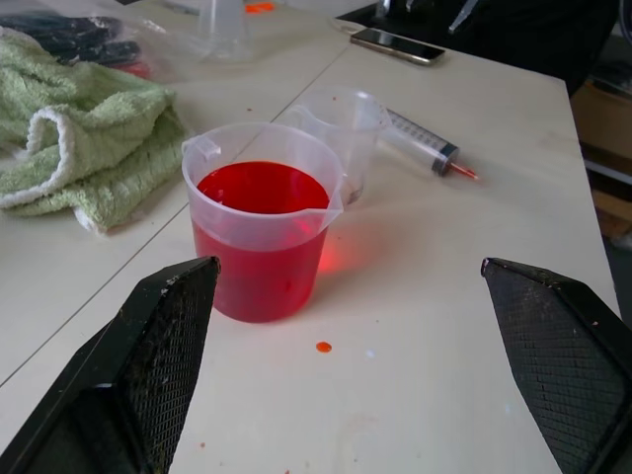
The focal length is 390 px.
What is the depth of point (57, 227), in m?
0.309
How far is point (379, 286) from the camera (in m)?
0.312
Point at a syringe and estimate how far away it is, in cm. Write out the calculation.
Position in the image: (416, 140)
Opposite edges: (424, 160), (438, 135)
Size in the image = sqrt((438 - 424)**2 + (160 - 135)**2) = 29 px
Physical size ~ 3.3 cm
Depth = focal length * physical size / size in the image = 390 * 3.3 / 29 = 44.4 cm
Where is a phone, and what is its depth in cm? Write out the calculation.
Position in the image: (413, 51)
Opposite edges: (357, 33), (438, 59)
Size in the image = sqrt((438 - 357)**2 + (59 - 33)**2) = 85 px
Physical size ~ 16.0 cm
Depth = focal length * physical size / size in the image = 390 * 16.0 / 85 = 73.4 cm
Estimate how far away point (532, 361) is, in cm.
8.1
